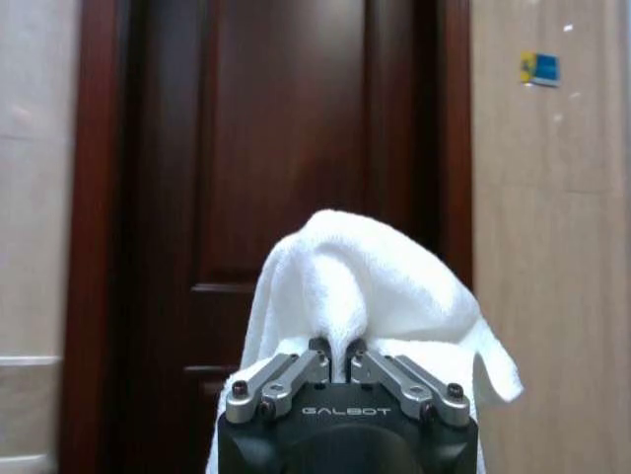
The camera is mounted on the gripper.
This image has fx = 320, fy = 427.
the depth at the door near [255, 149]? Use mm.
754 millimeters
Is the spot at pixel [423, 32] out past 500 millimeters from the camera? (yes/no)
Yes
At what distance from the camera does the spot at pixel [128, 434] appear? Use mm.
651 millimeters
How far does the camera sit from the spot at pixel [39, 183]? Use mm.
574 millimeters
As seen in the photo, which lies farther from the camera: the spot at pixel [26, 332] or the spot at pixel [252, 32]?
The spot at pixel [252, 32]
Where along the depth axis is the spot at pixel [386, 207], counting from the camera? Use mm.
812 millimeters
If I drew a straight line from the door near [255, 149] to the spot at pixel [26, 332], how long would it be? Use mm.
496 millimeters
